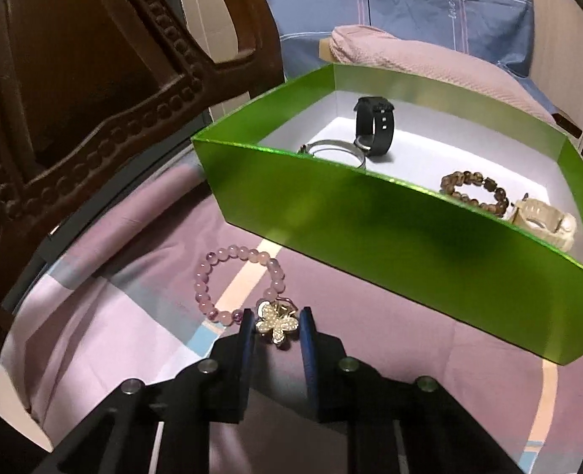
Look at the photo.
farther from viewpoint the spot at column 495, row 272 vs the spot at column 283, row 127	spot at column 283, row 127
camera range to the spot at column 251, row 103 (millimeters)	170
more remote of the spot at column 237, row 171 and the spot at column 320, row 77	spot at column 320, row 77
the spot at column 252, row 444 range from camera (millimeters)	92
